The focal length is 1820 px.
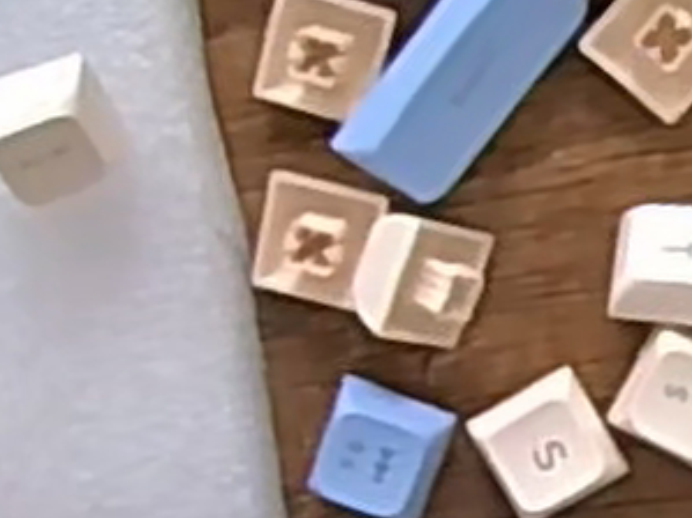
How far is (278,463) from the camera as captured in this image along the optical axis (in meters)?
0.280

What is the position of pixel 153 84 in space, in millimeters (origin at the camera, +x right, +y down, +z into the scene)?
(-28, -25, 261)

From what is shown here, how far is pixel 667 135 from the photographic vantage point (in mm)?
268

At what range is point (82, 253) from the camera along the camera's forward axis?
265 mm

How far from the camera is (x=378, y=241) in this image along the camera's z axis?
265mm

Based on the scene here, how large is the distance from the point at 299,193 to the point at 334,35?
2.4cm

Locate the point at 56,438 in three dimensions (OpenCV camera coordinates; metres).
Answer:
(-0.042, 0.026, 0.268)

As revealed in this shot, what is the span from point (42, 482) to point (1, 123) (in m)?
0.056

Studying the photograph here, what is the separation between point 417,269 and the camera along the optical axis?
0.862ft

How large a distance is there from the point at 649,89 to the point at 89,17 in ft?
0.267

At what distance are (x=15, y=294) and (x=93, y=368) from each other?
0.016 m

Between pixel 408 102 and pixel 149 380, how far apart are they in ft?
0.181

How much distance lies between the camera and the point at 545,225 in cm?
27.1

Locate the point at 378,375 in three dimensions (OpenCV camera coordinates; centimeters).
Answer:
(0.5, 1.8, 27.8)

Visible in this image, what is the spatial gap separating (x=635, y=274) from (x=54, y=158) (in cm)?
8.3

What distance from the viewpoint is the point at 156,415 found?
0.266 metres

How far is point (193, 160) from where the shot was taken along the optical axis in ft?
0.865

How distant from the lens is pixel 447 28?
0.260 meters
